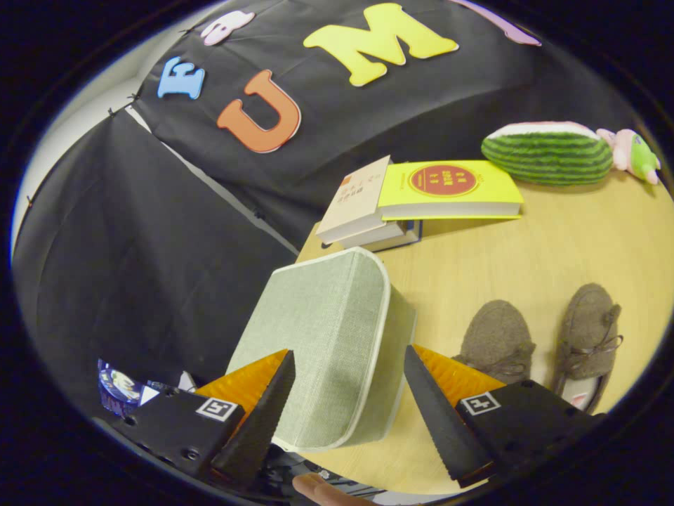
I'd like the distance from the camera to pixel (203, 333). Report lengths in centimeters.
That's 87.2 centimeters.
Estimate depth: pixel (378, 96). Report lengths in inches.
Around 20.2 inches.
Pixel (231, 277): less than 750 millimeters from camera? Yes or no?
no
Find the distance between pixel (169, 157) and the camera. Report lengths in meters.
Approximately 0.831 meters.
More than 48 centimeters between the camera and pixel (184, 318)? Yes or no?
yes
